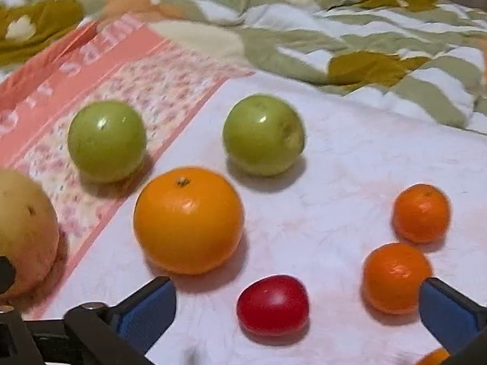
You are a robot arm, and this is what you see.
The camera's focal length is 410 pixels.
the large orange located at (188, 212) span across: 57 mm.
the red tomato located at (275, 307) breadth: 34 mm.
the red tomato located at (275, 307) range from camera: 184 mm.
